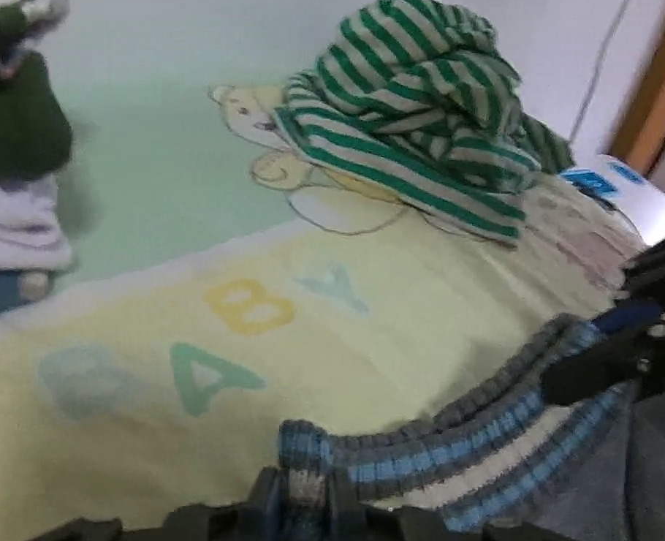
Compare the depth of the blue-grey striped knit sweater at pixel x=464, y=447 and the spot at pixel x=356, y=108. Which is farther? Looks like the spot at pixel x=356, y=108.
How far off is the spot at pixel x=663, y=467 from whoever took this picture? Looks like 20.3 cm.
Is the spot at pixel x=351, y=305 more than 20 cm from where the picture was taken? yes
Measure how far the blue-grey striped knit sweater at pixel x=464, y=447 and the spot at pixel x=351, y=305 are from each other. Roughly 10.7 cm.
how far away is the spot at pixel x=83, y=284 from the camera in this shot It's roughly 24.0 cm from the lens.
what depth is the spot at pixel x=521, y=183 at About 42.3 cm.
